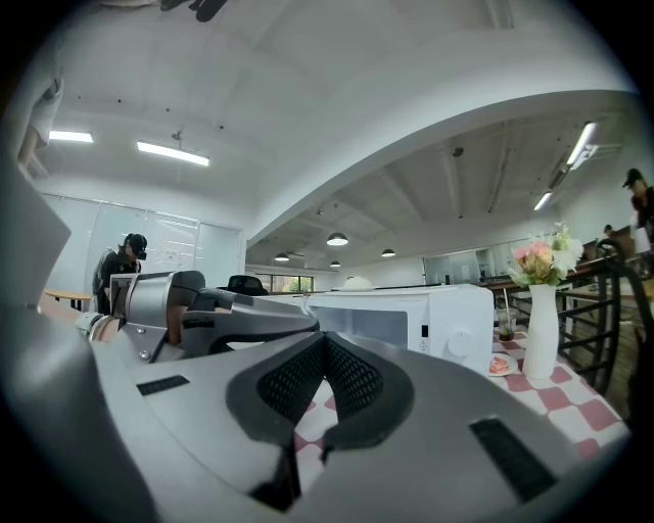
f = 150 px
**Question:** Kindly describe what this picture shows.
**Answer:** The picture shows a wide-angle view past a grey gripper towards a table with a white microwave and a vase of flowers, in a bright room with white walls and people in the background.

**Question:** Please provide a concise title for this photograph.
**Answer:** Gripper Above a Checkered Tablecloth

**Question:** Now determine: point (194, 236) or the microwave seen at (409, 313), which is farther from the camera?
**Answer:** Point (194, 236)

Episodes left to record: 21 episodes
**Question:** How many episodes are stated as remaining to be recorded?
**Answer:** There are 21 episodes remaining to be recorded.

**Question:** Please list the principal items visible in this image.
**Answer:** The image shows a gripper, a white microwave, a white vase of flowers, a small plate, a checkered tablecloth, dark chairs, ceiling lights and people in the background.

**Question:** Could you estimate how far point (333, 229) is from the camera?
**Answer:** ~16.1 ft

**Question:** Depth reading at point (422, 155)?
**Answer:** ~7.1 ft

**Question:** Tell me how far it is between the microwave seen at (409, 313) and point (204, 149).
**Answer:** ~13.0 ft

